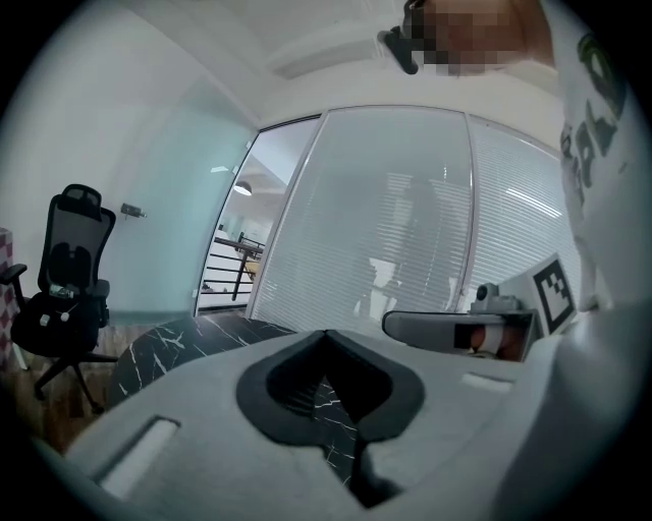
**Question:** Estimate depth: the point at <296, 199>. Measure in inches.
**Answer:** about 39.5 in

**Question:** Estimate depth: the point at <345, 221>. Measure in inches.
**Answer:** about 33.0 in

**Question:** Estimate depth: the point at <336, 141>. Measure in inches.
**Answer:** about 38.0 in

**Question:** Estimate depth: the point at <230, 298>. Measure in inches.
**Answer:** about 85.2 in

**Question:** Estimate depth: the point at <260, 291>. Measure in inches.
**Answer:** about 39.2 in

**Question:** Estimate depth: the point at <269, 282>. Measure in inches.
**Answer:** about 38.5 in

